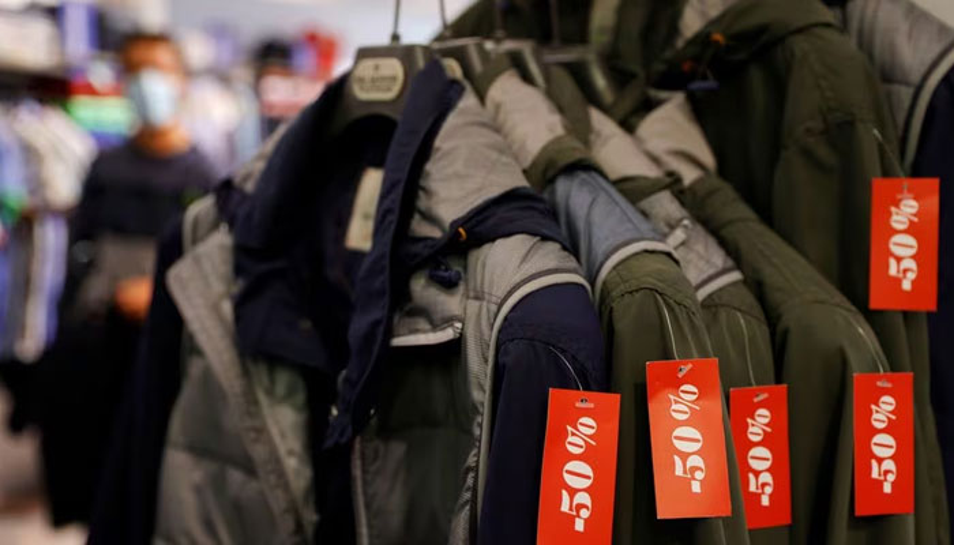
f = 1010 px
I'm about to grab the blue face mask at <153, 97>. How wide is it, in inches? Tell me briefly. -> The blue face mask at <153, 97> is approximately 5.9in in width.
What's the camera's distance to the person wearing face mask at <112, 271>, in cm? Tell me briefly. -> The person wearing face mask at <112, 271> sits 236.4cm from the camera.
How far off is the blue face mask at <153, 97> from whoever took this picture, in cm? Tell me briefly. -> The blue face mask at <153, 97> sits 253.9cm from the camera.
